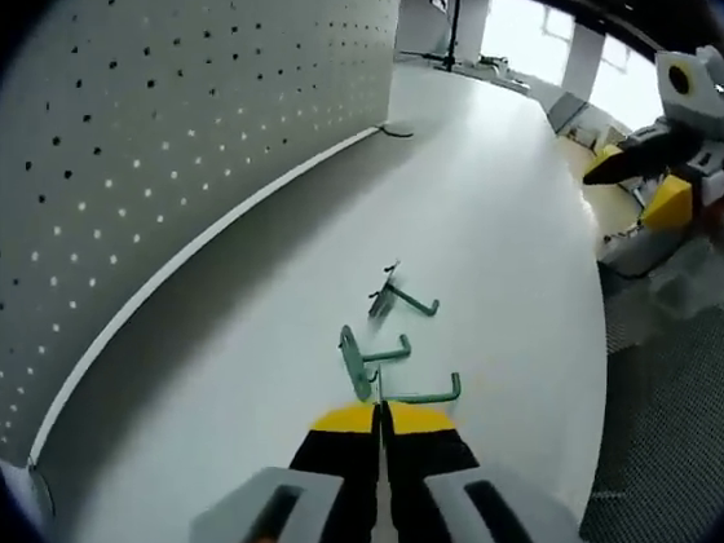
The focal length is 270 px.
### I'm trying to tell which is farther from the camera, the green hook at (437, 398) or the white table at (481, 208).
white table

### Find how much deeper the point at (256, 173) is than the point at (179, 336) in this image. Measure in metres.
0.086

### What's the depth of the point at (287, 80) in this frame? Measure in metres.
0.216

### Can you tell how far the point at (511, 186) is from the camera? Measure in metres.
0.320

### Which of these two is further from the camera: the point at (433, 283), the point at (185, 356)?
point at (433, 283)

